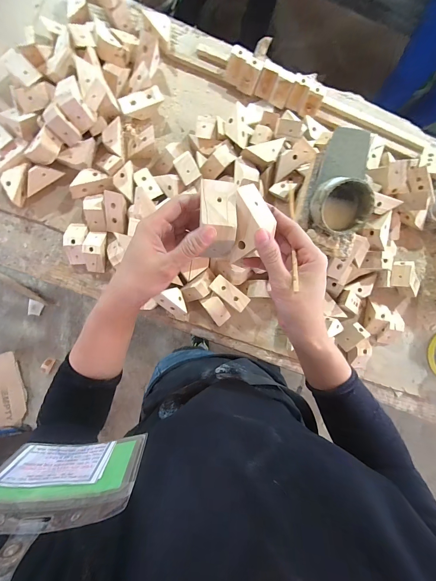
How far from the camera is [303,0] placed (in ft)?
5.41

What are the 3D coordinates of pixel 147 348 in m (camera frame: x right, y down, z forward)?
(-0.361, 0.294, 1.364)

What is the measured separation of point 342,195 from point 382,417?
33.7 cm

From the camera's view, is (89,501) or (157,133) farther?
(157,133)

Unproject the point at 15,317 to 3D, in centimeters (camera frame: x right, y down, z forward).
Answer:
(-101.8, 13.7, 134.7)

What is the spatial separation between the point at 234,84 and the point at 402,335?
69.5cm

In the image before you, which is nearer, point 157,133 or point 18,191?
point 18,191

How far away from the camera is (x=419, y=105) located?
142.3 centimetres

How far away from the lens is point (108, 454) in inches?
8.39

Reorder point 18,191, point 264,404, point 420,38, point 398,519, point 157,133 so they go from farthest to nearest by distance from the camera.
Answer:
point 420,38
point 157,133
point 18,191
point 264,404
point 398,519

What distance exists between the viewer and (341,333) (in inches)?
23.25

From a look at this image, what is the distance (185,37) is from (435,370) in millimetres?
972

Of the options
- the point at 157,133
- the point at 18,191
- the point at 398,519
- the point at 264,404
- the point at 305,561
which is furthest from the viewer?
the point at 157,133

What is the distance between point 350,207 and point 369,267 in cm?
19.3

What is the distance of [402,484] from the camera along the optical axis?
0.924ft

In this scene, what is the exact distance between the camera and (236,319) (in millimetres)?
592

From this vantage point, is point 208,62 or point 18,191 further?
point 208,62

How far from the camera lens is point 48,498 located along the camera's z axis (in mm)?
170

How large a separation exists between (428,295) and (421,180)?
0.27m

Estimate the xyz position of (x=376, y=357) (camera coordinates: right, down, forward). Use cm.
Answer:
(37.0, 15.6, 62.6)

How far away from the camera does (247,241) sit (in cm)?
28.4

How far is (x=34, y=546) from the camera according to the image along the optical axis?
0.468 feet

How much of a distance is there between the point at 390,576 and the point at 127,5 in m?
0.98
